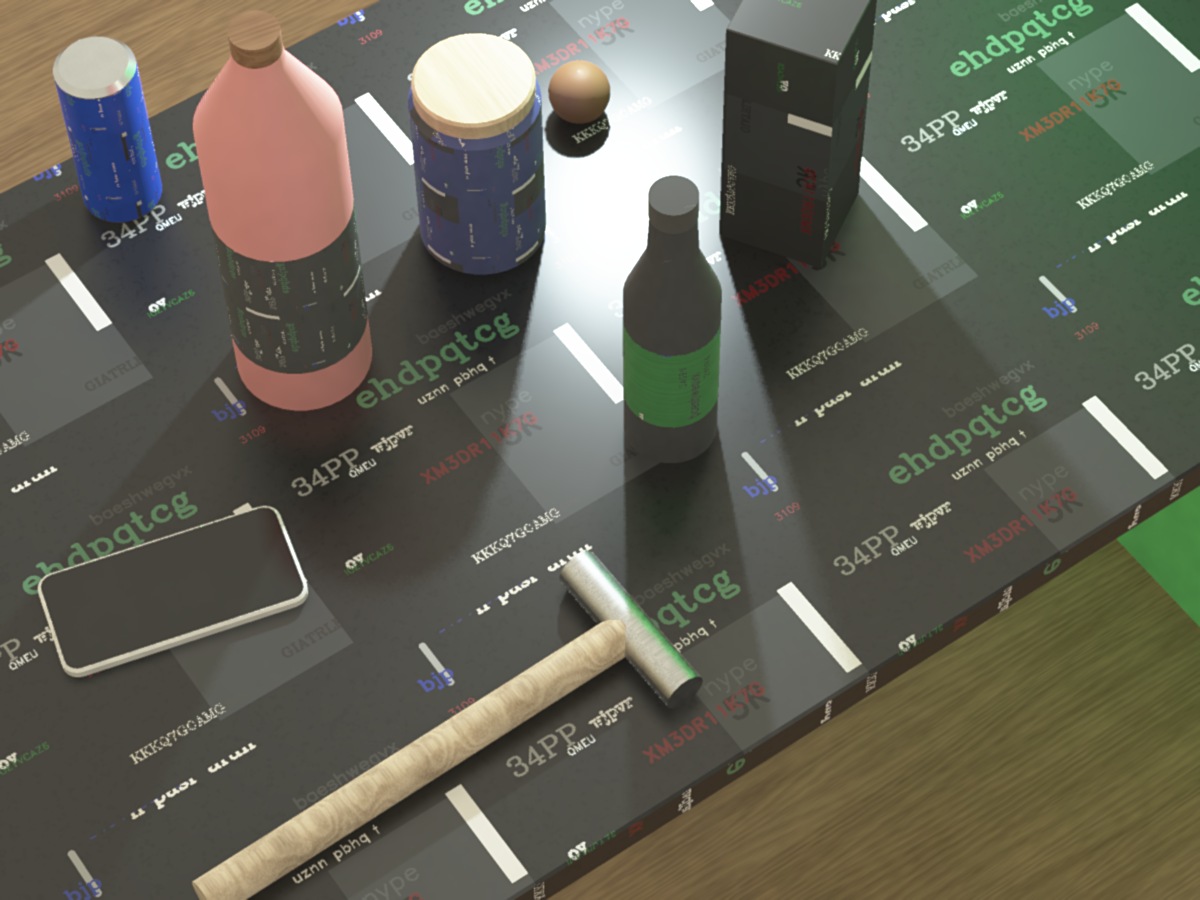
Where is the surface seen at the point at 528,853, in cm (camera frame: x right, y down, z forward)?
(-4.2, 23.5, 174.7)

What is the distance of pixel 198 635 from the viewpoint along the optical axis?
5.994ft

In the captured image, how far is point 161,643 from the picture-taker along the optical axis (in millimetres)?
1821

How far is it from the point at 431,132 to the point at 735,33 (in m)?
0.20

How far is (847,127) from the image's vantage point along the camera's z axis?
1913 mm

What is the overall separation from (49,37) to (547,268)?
4.313ft

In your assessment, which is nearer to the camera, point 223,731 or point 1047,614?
point 223,731

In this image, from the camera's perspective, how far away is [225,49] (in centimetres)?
313.4

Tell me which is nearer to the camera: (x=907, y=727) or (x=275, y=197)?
(x=275, y=197)

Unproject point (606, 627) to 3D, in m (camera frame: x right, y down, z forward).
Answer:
(0.004, 0.107, 1.804)

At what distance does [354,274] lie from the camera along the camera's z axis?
185.7 cm

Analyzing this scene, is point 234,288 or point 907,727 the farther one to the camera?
point 907,727

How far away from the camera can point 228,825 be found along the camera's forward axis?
1760mm

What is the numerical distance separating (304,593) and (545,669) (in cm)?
16.4

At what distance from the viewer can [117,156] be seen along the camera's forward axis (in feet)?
6.42

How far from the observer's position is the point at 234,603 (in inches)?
72.28

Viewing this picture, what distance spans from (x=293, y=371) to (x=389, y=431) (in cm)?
7.4
